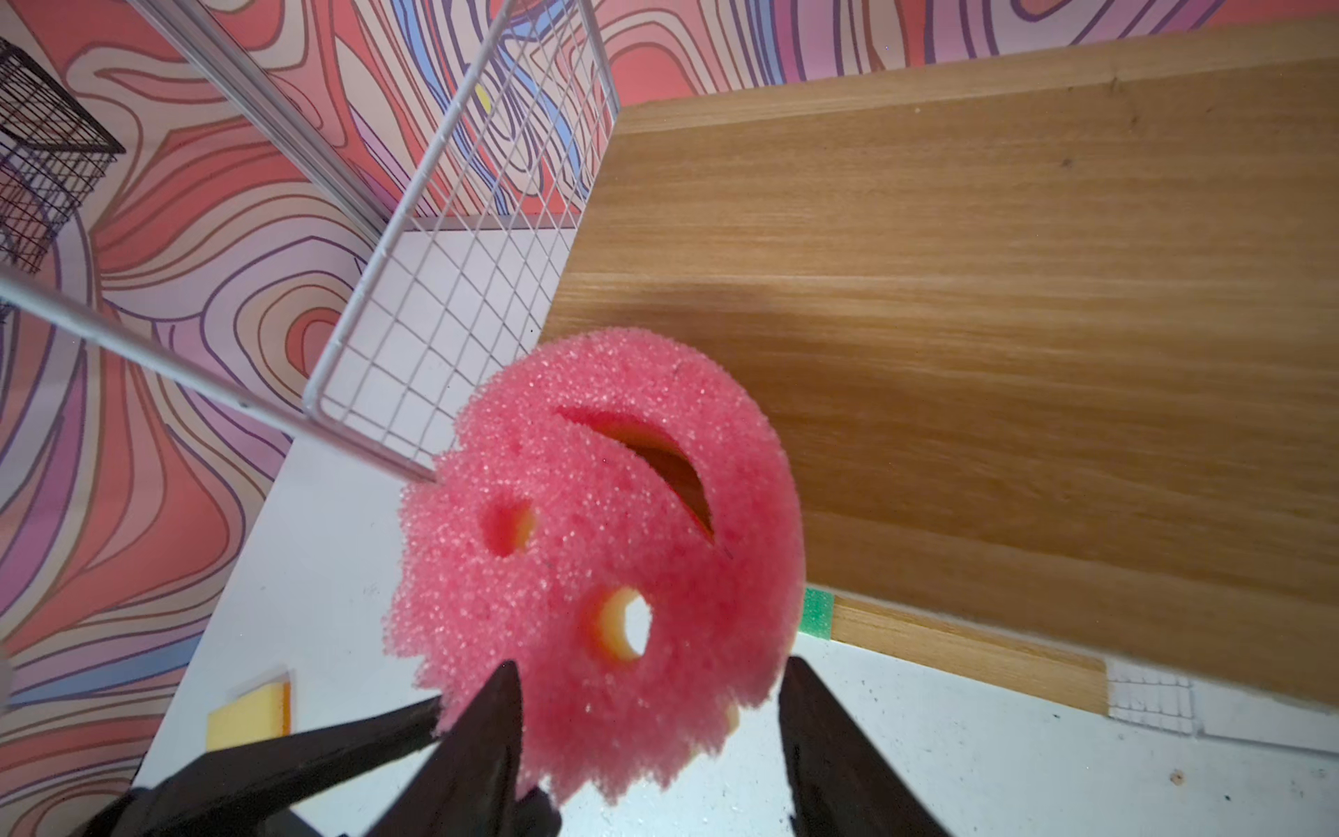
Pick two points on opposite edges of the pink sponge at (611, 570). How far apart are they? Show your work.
Actual size ~ 9.9 cm
Edge pixels: (459, 444), (765, 698)
Apparent size = sqrt((765 - 459)**2 + (698 - 444)**2) = 398 px
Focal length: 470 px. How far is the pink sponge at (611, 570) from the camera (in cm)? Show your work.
Depth = focal length * actual size / apparent size = 470 * 9.9 / 398 = 11.7 cm
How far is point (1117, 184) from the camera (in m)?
0.14
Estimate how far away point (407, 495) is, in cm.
13.3
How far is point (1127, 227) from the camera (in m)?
0.14
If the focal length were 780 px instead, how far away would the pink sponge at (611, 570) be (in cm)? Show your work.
Depth = focal length * actual size / apparent size = 780 * 9.9 / 398 = 19.4 cm
